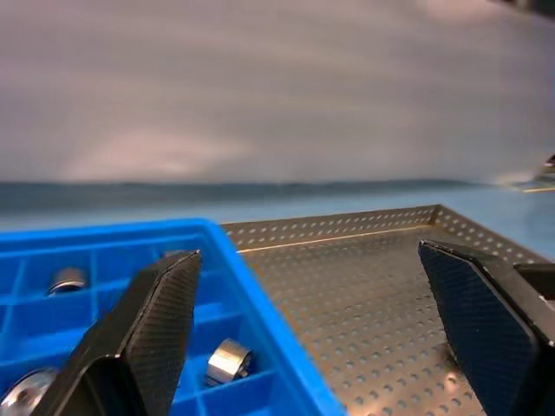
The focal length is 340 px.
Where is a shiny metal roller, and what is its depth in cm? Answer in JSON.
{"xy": [230, 360], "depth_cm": 25.0}
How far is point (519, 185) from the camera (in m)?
0.937
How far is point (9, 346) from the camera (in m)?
0.237
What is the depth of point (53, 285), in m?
0.275
